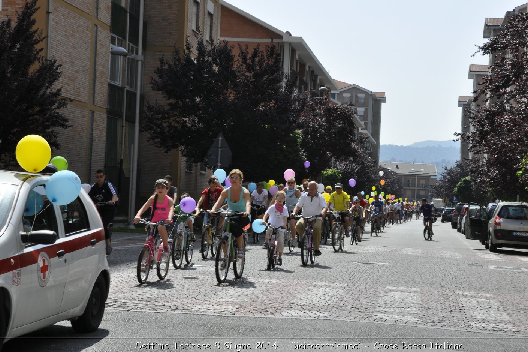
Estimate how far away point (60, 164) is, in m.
10.891
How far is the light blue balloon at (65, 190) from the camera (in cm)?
661.7
